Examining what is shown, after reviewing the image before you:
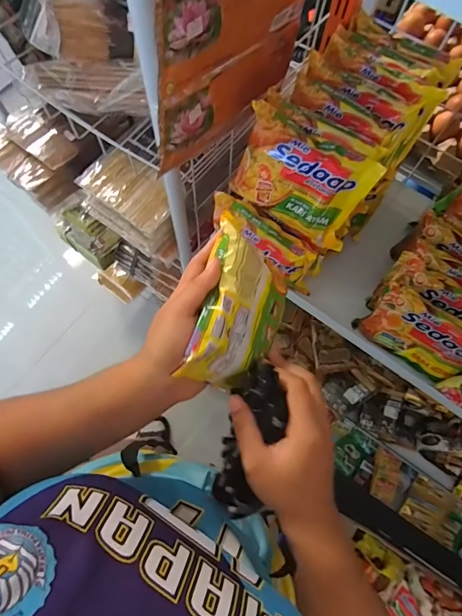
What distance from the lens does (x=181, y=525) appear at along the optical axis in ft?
0.925

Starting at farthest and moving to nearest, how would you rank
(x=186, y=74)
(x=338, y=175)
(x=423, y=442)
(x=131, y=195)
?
(x=423, y=442) → (x=131, y=195) → (x=338, y=175) → (x=186, y=74)

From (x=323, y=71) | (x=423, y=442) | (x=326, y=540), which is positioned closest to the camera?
(x=326, y=540)

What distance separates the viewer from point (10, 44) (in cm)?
65.1

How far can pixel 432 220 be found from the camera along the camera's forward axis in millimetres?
494

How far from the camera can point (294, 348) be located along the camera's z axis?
905 millimetres

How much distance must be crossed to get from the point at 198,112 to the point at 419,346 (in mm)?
380

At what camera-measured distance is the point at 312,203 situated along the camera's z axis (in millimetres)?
435

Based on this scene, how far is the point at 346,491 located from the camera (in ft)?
3.848

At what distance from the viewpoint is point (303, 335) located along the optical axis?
901 mm

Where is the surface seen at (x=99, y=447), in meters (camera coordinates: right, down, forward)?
(-0.117, 0.123, 0.337)

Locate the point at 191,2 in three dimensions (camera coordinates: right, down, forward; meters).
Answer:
(-0.032, -0.249, 0.311)

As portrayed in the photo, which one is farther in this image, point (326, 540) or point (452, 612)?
point (452, 612)

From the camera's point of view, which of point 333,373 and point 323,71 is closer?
point 323,71

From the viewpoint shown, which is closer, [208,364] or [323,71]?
[208,364]

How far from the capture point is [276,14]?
42.4 cm

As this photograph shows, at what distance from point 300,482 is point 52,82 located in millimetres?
599

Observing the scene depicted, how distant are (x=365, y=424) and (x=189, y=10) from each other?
2.645 ft

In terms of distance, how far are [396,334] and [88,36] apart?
56.0 centimetres

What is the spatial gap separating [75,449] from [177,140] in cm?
31.6

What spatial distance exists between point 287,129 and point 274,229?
0.370ft

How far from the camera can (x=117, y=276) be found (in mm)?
1196

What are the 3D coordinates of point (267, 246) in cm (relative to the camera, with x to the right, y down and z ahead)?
(4.5, -7.6, 47.5)
